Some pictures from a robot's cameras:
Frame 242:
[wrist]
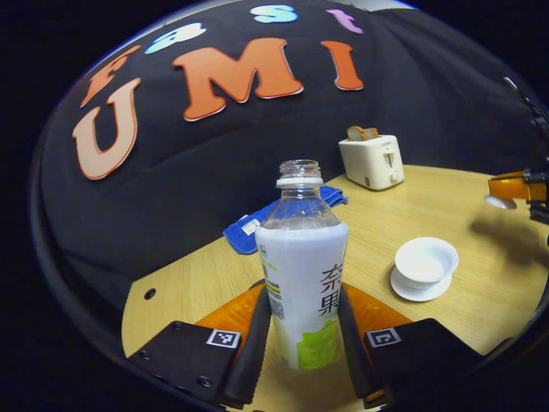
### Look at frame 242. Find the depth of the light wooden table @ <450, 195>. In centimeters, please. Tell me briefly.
Close to 30.7 cm.

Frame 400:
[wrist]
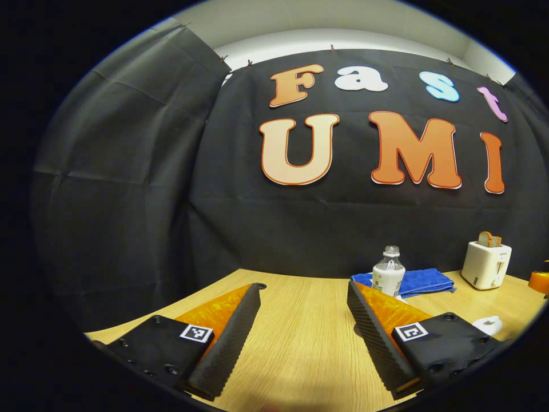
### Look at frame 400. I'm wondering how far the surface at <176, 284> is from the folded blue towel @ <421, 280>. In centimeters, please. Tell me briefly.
Somewhere around 98.3 cm.

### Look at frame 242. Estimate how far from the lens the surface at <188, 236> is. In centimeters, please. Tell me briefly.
It's about 57.3 cm away.

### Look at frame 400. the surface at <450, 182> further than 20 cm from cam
Yes

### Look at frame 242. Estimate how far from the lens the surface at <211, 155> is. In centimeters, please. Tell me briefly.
52.1 cm or so.

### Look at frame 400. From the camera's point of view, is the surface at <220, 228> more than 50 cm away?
Yes

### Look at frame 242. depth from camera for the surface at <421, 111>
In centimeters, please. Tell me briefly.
About 58.2 cm.

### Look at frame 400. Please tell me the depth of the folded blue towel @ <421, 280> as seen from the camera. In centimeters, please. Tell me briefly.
The depth is 42.5 cm.

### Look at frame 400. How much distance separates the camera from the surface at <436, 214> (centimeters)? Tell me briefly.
I'd say 49.3 cm.

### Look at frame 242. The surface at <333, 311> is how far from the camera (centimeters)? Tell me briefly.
The surface at <333, 311> sits about 10.2 cm away.

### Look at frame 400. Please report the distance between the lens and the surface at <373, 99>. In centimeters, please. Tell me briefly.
Depth: 58.8 cm.

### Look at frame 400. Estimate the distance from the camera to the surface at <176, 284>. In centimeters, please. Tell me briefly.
It's roughly 67.3 cm from the lens.

